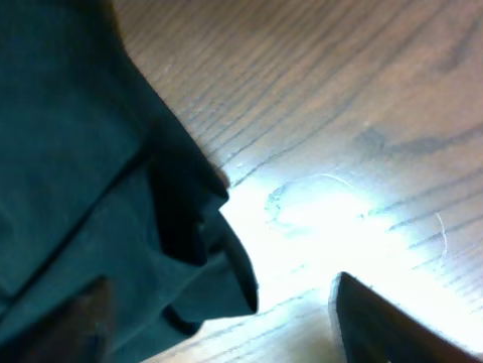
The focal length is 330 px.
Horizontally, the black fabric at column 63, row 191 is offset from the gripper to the left.
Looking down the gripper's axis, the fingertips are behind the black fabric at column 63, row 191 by 11 cm.
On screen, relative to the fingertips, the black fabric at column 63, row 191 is higher.
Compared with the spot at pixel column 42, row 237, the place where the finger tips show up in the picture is lower.
